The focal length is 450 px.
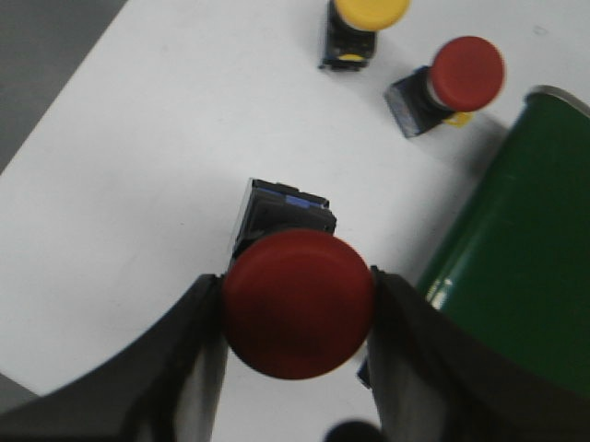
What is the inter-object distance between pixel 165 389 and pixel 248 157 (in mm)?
227

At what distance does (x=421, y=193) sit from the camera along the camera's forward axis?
298 mm

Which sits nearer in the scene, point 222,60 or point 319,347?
point 319,347

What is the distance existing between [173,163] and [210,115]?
1.50 inches

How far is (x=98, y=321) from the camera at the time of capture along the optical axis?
0.903 ft

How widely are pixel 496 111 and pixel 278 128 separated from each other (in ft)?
0.481

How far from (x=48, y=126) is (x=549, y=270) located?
0.963ft

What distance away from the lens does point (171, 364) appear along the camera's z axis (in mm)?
75

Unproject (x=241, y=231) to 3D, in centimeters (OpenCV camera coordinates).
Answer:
(-1.8, 1.0, 15.2)

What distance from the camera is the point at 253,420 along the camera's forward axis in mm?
283

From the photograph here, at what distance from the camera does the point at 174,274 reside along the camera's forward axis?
0.281 m

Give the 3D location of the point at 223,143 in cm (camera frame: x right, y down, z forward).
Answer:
(-4.6, -3.7, 28.7)

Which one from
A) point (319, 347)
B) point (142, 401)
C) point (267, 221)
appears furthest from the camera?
point (267, 221)

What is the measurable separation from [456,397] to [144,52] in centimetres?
27.4

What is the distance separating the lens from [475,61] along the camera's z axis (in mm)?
225

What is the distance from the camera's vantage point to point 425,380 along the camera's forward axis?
81 mm

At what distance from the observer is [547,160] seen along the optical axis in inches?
9.14

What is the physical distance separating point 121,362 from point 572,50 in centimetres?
34.8

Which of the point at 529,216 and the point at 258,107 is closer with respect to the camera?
the point at 529,216

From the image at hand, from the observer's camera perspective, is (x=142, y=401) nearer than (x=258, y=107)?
Yes

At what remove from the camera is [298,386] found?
0.286 m

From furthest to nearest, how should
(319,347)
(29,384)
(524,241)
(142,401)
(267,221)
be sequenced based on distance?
(29,384) → (524,241) → (267,221) → (319,347) → (142,401)

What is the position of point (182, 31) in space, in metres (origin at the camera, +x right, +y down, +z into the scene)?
(-0.071, -0.106, 0.286)
